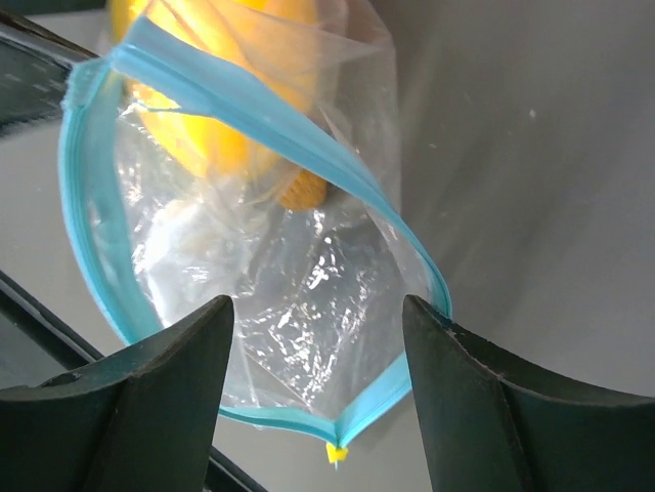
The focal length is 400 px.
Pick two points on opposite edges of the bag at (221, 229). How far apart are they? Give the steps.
Actual span ≈ 12.5 cm
Edge pixels: (79, 262), (398, 190)
Span in pixels = √((398 - 79)² + (262 - 190)²) = 327 px
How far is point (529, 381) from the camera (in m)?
0.074
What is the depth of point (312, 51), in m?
0.132
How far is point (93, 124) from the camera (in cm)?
12.5
